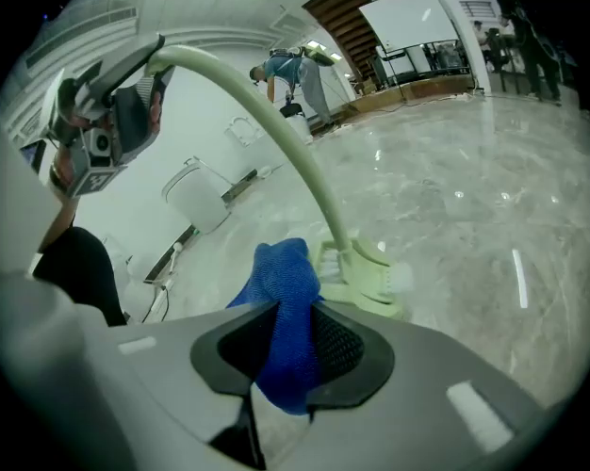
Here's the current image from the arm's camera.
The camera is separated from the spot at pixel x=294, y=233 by 43 cm.
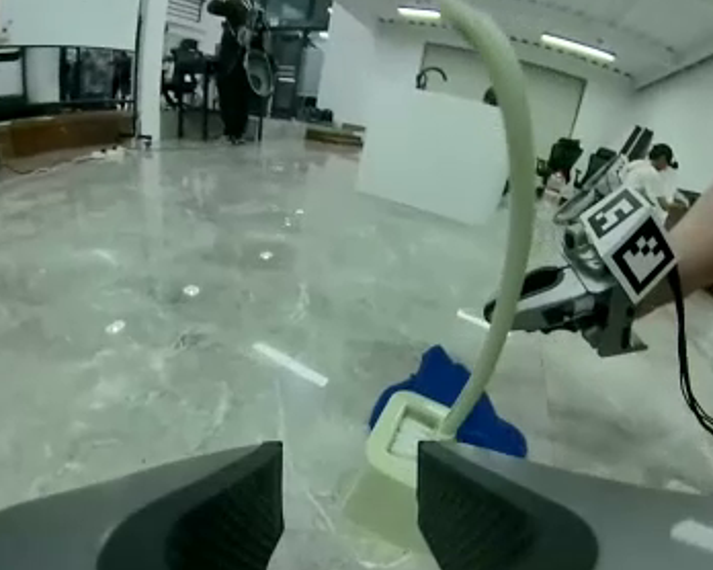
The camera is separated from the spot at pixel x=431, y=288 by 76 cm.
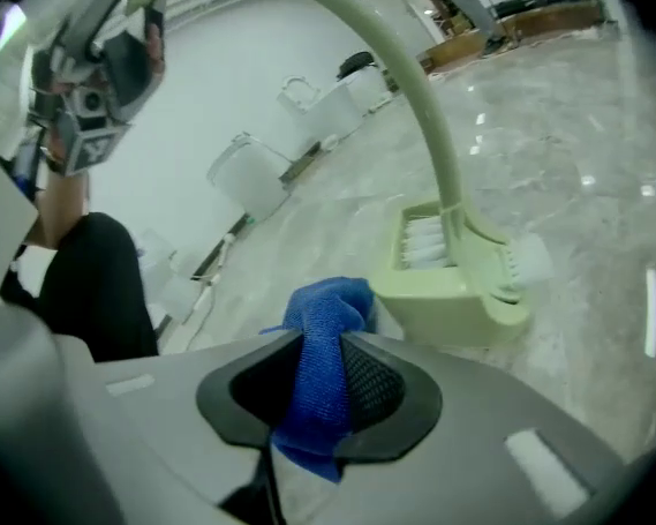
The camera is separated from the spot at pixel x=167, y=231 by 128 cm.
